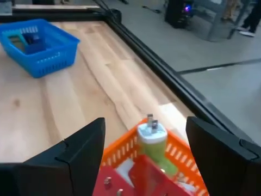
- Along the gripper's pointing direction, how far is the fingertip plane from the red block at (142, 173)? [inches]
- It's 1.3 inches.
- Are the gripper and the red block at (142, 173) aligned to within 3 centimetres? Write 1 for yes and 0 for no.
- 0
